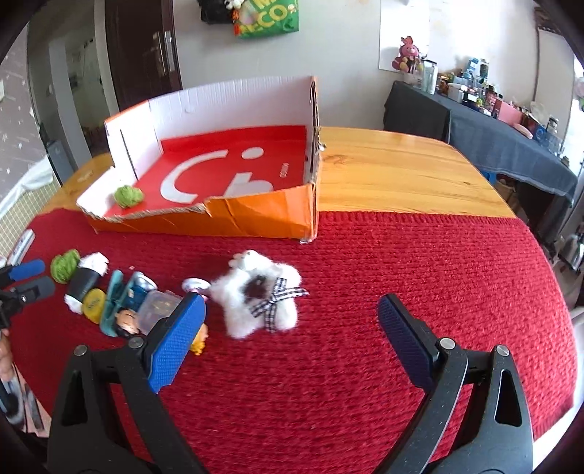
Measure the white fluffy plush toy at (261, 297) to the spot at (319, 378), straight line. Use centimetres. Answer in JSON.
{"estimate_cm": 6.1}

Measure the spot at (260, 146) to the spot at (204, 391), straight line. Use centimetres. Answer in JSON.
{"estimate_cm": 28.7}

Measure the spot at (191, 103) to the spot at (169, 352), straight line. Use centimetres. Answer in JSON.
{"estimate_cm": 31.1}

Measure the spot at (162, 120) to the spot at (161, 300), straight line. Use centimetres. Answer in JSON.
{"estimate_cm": 26.8}

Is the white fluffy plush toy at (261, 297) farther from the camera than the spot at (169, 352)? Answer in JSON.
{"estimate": true}

